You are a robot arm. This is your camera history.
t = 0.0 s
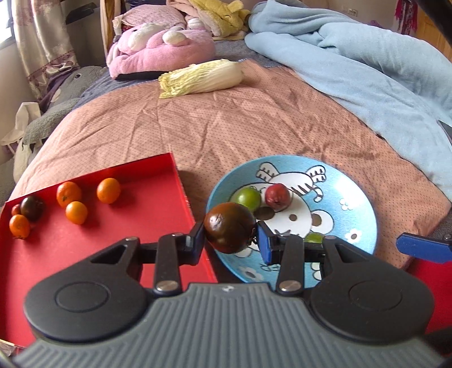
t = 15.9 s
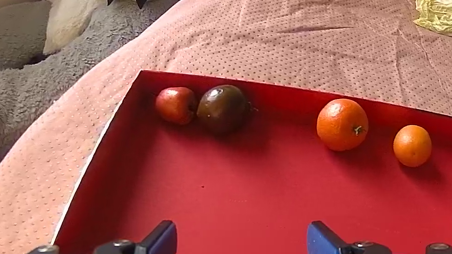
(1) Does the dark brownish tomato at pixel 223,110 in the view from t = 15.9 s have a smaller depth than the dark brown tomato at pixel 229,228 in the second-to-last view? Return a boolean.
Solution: false
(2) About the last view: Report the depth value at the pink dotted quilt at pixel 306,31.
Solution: 15.6 in
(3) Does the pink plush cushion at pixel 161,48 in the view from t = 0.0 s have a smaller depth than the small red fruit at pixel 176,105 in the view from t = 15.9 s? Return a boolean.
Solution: false
